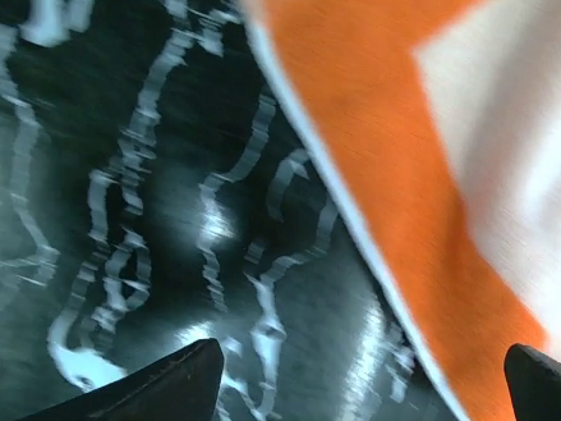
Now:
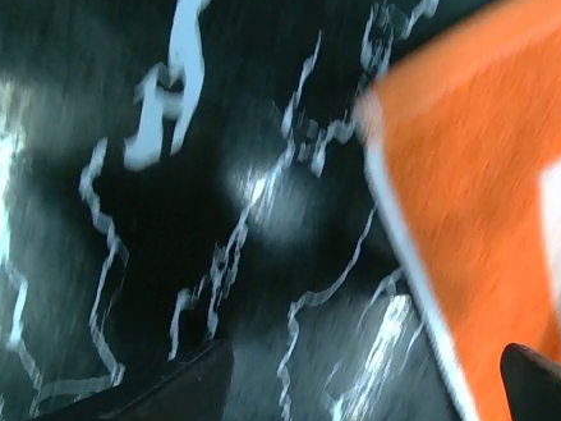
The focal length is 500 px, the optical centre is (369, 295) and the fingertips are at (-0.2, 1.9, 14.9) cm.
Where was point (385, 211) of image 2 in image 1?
[280, 92]
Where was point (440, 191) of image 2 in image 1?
[327, 71]
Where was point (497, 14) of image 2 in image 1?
out of view
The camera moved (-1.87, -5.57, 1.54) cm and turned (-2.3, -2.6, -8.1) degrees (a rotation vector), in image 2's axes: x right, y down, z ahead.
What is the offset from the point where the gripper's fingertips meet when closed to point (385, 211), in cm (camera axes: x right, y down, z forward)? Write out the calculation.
Same point in image 1: (280, 92)
Lens distortion: small
With the camera's turn undone = (280, 92) rotated by (2.3, 2.6, 8.1) degrees = (333, 60)
Parallax in y = 60 − 211 = -151 px
Pixels from centre = 60 − 295 = -235 px
Depth = (focal length × move down − pixels from centre × move ahead) / parallax = (500 × (-5.57) − (-235) × 1.54) / (-151) = (-2785 − (-361.9)) / (-151) = -2423.1 / (-151) = 16.0 cm
Right of the camera = (x − centre x) × depth / focal length = (385 − 369) × 16.0 / 500 = 0.5 cm
Down from the camera = (y − centre y) × depth / focal length = (211 − 295) × 16.0 / 500 = -2.7 cm
Offset = (right, down, depth) − fingertips = (0.5, -2.7, 16.0) − (-0.2, 1.9, 14.9) = (0.7, -4.6, 1.1) cm
Between the fingers? no
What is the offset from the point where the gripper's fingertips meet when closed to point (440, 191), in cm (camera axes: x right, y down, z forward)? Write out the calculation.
Same point in image 1: (327, 71)
Lens distortion: small
With the camera's turn undone = (327, 71) rotated by (2.3, 2.6, 8.1) degrees = (383, 45)
Parallax in y = 45 − 191 = -146 px
Pixels from centre = 45 − 295 = -250 px
Depth = (focal length × move down − pixels from centre × move ahead) / parallax = (500 × (-5.57) − (-250) × 1.54) / (-146) = (-2785 − (-385)) / (-146) = -2400 / (-146) = 16.4 cm
Right of the camera = (x − centre x) × depth / focal length = (440 − 369) × 16.4 / 500 = 2.3 cm
Down from the camera = (y − centre y) × depth / focal length = (191 − 295) × 16.4 / 500 = -3.4 cm
Offset = (right, down, depth) − fingertips = (2.3, -3.4, 16.4) − (-0.2, 1.9, 14.9) = (2.5, -5.3, 1.5) cm
Between the fingers? no
